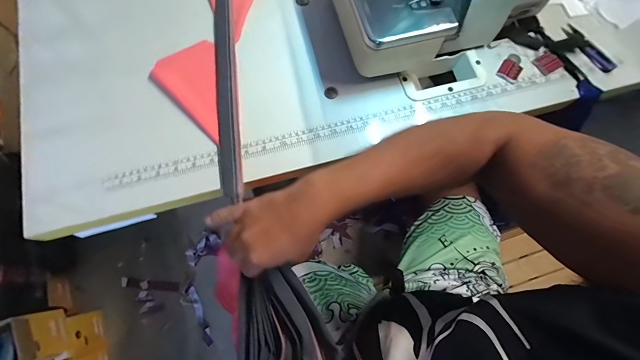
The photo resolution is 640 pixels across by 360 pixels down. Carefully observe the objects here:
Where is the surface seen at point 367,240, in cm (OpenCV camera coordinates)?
(17.5, 22.3, 110.6)

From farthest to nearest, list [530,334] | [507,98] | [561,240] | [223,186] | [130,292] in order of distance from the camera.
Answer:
[130,292] → [507,98] → [223,186] → [561,240] → [530,334]

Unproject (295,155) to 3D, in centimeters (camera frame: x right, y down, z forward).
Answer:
(-3.6, -3.5, 43.0)

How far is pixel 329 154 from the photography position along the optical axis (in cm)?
43.5

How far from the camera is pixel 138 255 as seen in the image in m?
1.076

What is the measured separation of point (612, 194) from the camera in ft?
0.712

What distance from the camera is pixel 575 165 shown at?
24.2cm

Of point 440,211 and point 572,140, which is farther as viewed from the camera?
point 440,211

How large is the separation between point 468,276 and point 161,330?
1003 mm

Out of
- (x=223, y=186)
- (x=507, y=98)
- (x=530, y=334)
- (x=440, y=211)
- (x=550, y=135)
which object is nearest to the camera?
(x=530, y=334)

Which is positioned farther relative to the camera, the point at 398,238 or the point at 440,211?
the point at 398,238

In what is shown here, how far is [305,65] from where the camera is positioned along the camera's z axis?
18.41 inches

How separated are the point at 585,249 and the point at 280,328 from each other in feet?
0.971

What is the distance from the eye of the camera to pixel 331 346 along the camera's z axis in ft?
1.092

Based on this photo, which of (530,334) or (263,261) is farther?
(263,261)

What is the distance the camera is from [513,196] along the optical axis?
0.927 feet

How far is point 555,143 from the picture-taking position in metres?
0.266

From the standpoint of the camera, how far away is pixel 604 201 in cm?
21.7

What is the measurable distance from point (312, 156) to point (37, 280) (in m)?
0.972

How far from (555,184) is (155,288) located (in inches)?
46.30

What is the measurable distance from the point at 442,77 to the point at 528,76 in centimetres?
12.8

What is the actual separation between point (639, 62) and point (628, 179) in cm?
43.4

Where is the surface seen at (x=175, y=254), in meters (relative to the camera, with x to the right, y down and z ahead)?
(-0.537, 0.276, 1.108)
